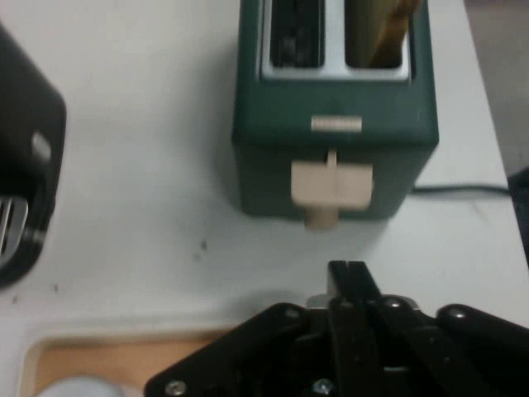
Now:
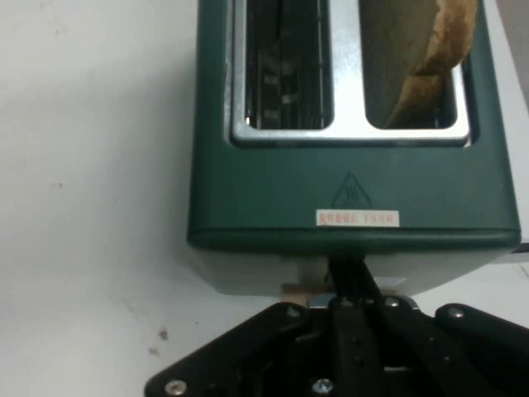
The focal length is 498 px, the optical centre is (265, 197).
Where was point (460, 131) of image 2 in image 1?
[404, 73]
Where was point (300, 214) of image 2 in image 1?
[302, 122]
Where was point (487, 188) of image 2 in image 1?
[419, 107]
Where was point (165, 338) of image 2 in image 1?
[205, 249]
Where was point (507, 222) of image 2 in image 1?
[431, 127]
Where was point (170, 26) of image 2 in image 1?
[211, 25]
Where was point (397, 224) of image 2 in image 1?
[361, 127]
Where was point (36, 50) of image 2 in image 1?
[109, 42]
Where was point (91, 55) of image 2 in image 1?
[150, 46]
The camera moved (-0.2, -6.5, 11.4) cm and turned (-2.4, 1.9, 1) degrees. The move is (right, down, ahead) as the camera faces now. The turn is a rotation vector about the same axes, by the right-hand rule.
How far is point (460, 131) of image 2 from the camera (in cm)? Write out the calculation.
Same point in image 1: (404, 73)
Lens distortion: small
With the camera's turn undone = (404, 73) rotated by (2.4, -1.9, -1) degrees = (385, 49)
Parallax in y = 49 - 131 = -82 px
Pixels from centre = 49 - 197 = -148 px
Depth = (focal length × move down - pixels from centre × move ahead) / parallax = (498 × (-6.5) - (-148) × 11.4) / (-82) = (-3237 - (-1687.2)) / (-82) = -1549.8 / (-82) = 18.9 cm
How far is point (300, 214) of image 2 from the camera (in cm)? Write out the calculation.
Same point in image 1: (302, 122)
Lens distortion: small
With the camera's turn undone = (302, 122) rotated by (2.4, -1.9, -1) degrees = (284, 100)
Parallax in y = 100 - 214 = -114 px
Pixels from centre = 100 - 197 = -97 px
Depth = (focal length × move down - pixels from centre × move ahead) / parallax = (498 × (-6.5) - (-97) × 11.4) / (-114) = (-3237 - (-1105.8)) / (-114) = -2131.2 / (-114) = 18.7 cm
